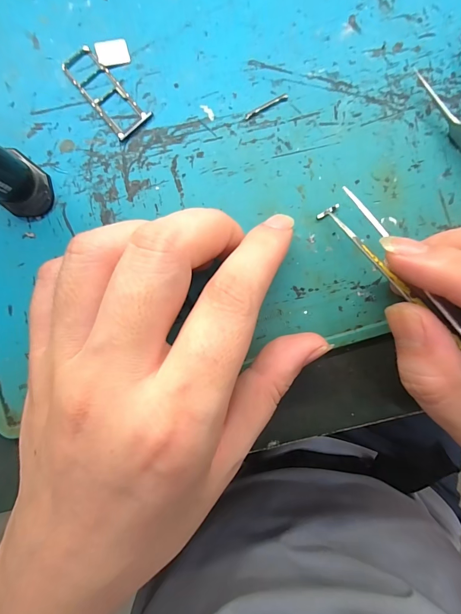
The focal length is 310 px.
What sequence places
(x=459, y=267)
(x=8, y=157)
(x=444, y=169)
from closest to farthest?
(x=459, y=267) → (x=8, y=157) → (x=444, y=169)

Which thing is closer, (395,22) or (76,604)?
(76,604)

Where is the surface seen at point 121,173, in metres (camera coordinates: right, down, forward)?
(-0.047, -0.057, 0.134)

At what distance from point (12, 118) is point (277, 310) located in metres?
0.137

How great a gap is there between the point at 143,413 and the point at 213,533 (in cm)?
24.2

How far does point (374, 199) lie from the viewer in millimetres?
139

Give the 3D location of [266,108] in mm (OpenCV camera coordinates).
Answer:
(15, -85, 134)

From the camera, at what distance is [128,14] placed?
13.0 cm

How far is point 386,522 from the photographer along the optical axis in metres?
0.248

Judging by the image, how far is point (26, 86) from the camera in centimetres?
13.0

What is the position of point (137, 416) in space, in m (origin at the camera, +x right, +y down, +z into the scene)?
(-0.025, 0.029, 0.083)

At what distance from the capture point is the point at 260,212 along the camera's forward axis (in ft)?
0.451

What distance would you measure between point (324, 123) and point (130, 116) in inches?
3.28

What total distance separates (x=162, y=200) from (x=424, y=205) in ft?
0.380

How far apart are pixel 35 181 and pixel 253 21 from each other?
113 millimetres

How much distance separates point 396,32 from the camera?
0.443 feet

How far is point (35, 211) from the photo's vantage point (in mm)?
132

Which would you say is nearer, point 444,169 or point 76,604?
point 76,604

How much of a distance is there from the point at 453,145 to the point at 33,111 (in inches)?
7.11

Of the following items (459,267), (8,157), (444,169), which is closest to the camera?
(459,267)

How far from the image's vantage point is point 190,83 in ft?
0.436

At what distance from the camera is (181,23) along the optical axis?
0.131m
